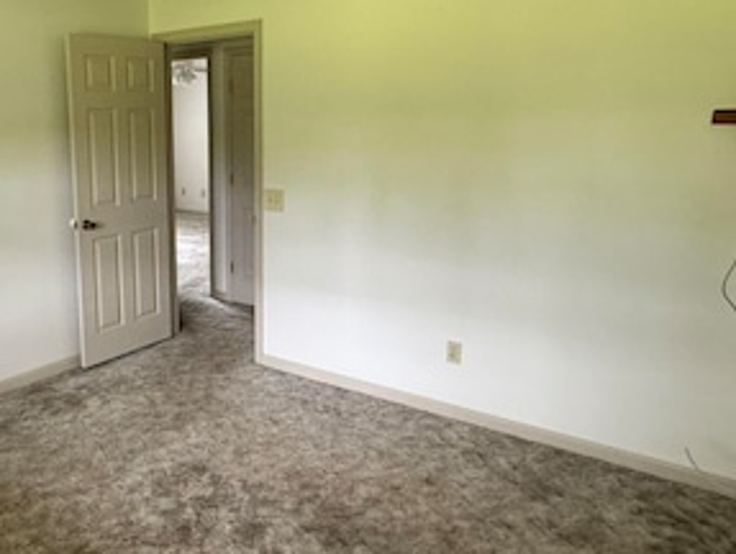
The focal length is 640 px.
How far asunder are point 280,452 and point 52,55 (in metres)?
2.51

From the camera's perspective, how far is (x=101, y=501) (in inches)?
97.2

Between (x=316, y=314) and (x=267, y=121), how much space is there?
116 cm

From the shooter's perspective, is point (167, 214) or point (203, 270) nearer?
point (167, 214)

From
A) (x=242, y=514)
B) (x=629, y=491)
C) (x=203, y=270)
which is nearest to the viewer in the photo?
(x=242, y=514)

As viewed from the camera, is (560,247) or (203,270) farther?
(203,270)

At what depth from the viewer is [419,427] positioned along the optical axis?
3.41 m

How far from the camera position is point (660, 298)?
3.04 meters

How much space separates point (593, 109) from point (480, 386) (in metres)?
1.39

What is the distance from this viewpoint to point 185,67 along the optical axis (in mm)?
8351

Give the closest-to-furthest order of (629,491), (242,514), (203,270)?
(242,514) < (629,491) < (203,270)

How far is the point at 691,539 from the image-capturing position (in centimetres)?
276

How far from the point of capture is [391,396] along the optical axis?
3.68 meters

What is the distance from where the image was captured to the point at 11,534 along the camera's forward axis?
2192 mm

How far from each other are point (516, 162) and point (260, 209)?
1.46 metres

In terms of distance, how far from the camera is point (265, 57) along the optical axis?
141 inches

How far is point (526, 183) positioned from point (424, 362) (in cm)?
106

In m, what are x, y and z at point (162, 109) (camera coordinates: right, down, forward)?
(-1.37, -1.12, 3.98)

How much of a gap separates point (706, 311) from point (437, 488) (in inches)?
50.2

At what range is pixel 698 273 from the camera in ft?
9.71

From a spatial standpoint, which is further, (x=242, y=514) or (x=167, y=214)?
(x=167, y=214)

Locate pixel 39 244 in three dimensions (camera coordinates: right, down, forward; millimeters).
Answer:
(-1933, -184, 3395)

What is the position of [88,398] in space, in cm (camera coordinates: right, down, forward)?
(-157, 68, 333)
